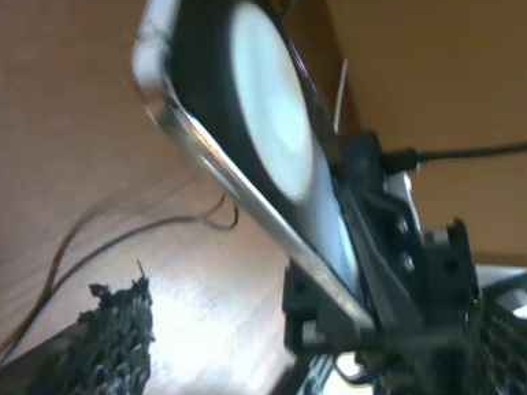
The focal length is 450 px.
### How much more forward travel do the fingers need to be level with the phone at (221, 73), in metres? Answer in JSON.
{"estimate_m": 0.025}

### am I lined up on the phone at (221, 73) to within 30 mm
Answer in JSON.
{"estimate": false}

